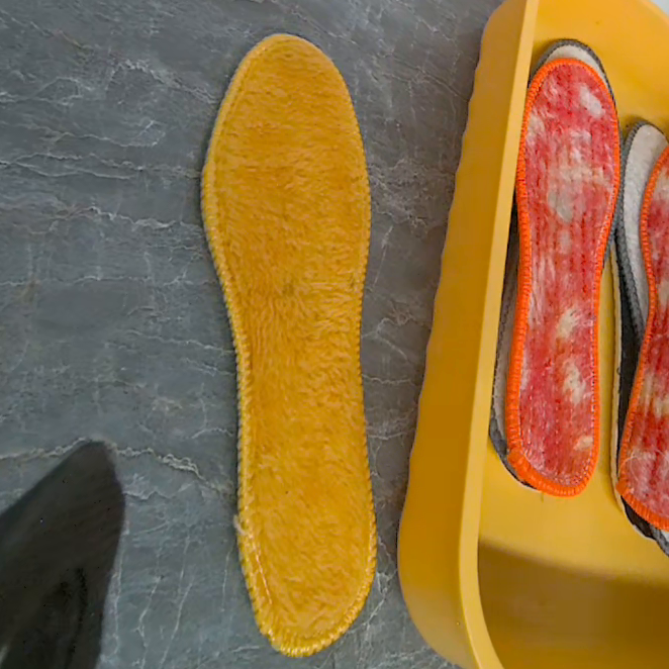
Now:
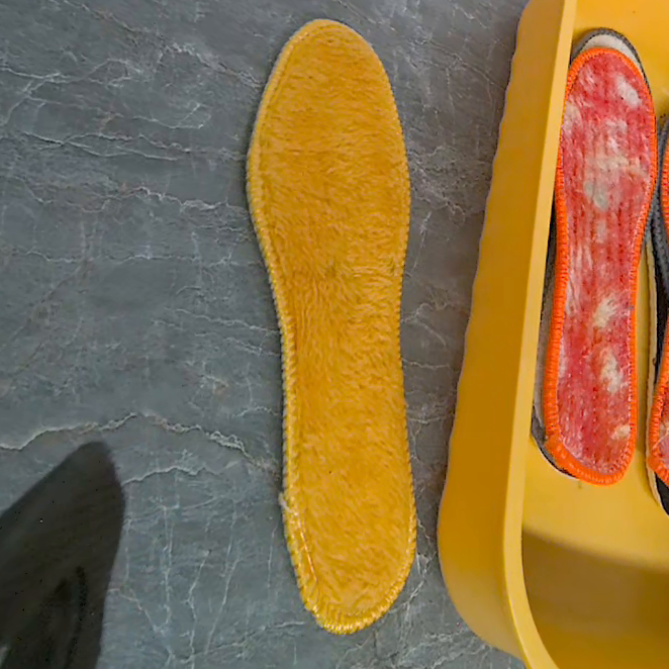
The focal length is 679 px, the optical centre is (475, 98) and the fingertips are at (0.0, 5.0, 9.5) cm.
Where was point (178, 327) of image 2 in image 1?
[129, 349]
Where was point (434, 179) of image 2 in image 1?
[395, 193]
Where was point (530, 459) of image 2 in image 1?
[488, 470]
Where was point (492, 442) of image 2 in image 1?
[451, 455]
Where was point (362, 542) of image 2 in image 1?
[319, 562]
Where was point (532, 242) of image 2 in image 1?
[491, 251]
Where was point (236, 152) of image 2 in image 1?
[191, 169]
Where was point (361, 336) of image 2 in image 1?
[319, 353]
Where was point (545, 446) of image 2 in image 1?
[506, 458]
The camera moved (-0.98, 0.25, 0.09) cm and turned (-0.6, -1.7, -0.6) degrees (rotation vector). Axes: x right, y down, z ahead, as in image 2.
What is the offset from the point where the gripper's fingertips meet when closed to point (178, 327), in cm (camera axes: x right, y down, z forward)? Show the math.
Match in image 1: (129, 349)
Lens distortion: small
Without the rotation = (129, 349) rotated by (0.6, 1.7, 0.6) degrees = (153, 334)
Shift in x = 153 - 178 = -25 px
Pixels from centre = 153 - 475 = -322 px
Depth = (focal length · move right - pixels from centre · move ahead) / shift = (679 · (-0.98) - (-322) · 0.09) / (-25) = (-665.42 - (-28.98)) / (-25) = -636.44 / (-25) = 25.5 cm
Right of the camera ≈ -11.1 cm
Down from the camera ≈ 8.1 cm
Offset = (right, down, depth) - fingertips = (-11.1, 8.1, 25.5) - (0.0, 5.0, 9.5) = (-11.1, 3.1, 16.0) cm
Would closing now pinch that exact spot? no
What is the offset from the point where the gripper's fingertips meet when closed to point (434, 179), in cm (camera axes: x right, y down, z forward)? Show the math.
Match in image 1: (395, 193)
Lens distortion: small
Without the rotation = (395, 193) rotated by (0.6, 1.7, 0.6) degrees = (415, 185)
Shift in x = 415 - 434 = -19 px
Pixels from centre = 415 - 475 = -60 px
Depth = (focal length · move right - pixels from centre · move ahead) / shift = (679 · (-0.98) - (-60) · 0.09) / (-19) = (-665.42 - (-5.4)) / (-19) = -660.02 / (-19) = 34.7 cm
Right of the camera ≈ -2.1 cm
Down from the camera ≈ 3.9 cm
Offset = (right, down, depth) - fingertips = (-2.1, 3.9, 34.7) - (0.0, 5.0, 9.5) = (-2.1, -1.1, 25.2) cm
Would closing now pinch that exact spot? no
